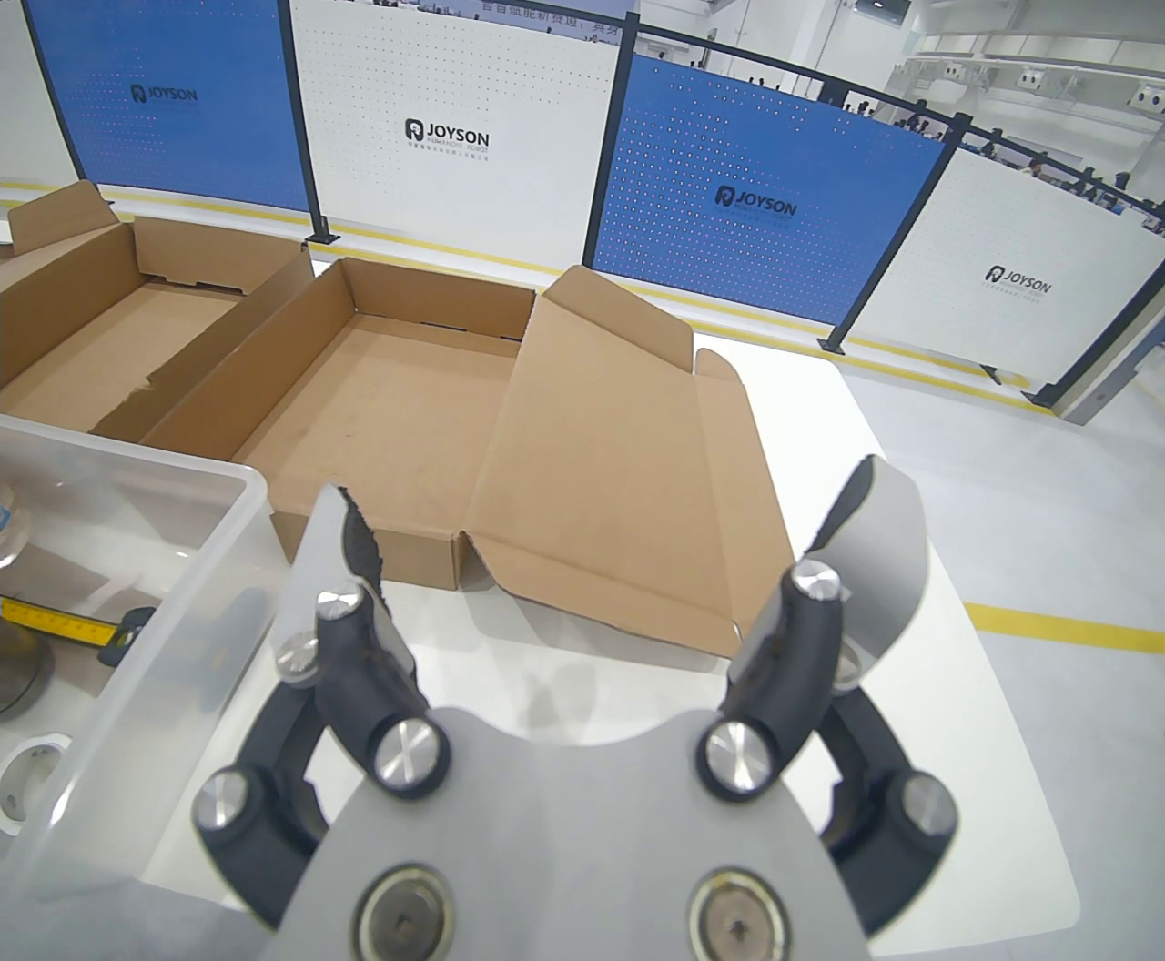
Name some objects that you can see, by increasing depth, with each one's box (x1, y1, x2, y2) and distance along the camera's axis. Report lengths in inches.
open cardboard box: [143, 259, 792, 656]; 13.7 in
white partition panel: [292, 0, 617, 268]; 78.9 in
blue partition panel: [594, 56, 941, 325]; 79.9 in
white partition panel: [855, 150, 1165, 382]; 80.8 in

